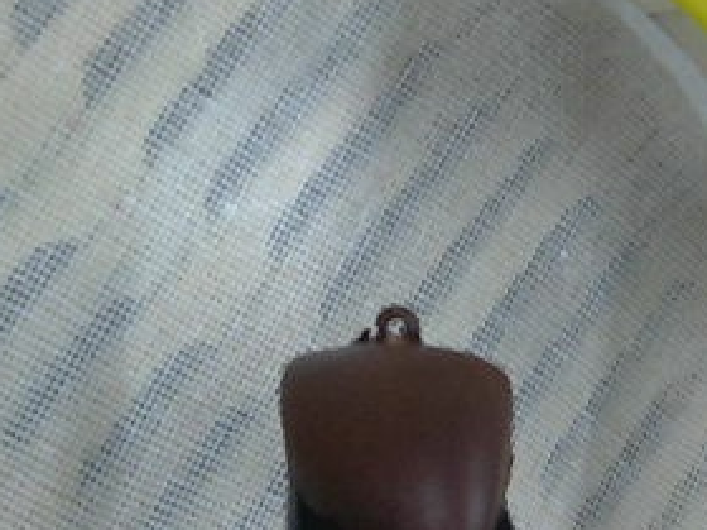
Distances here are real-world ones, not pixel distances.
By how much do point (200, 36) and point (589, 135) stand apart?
85 millimetres

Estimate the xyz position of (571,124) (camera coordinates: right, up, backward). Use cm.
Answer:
(4.7, 3.0, -25.0)

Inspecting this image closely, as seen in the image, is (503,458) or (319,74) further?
(319,74)

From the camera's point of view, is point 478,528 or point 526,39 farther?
point 526,39

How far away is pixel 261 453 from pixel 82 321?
0.179ft

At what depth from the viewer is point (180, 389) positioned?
22.2 cm

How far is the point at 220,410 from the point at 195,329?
0.053 feet

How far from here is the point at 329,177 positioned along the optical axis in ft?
0.724

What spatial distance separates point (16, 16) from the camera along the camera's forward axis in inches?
7.84

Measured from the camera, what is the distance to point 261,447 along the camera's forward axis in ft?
0.822

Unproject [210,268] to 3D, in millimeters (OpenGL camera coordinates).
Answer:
(-27, -1, -219)

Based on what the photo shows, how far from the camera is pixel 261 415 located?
250 millimetres

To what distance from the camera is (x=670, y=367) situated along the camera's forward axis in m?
0.260

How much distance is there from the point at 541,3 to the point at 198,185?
0.233 ft

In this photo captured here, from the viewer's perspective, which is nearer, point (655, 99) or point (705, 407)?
point (655, 99)

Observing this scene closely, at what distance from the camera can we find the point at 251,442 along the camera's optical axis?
0.250 meters

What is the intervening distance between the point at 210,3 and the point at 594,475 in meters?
0.135

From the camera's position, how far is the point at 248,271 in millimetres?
219

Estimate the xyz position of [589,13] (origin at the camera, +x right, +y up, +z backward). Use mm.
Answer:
(43, 45, -210)

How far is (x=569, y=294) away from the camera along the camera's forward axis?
9.73 inches

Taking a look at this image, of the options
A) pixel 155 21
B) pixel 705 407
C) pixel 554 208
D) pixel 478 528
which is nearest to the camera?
pixel 478 528

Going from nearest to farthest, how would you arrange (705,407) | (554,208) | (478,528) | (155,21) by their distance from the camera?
(478,528)
(155,21)
(554,208)
(705,407)

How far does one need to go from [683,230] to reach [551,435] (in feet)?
0.177
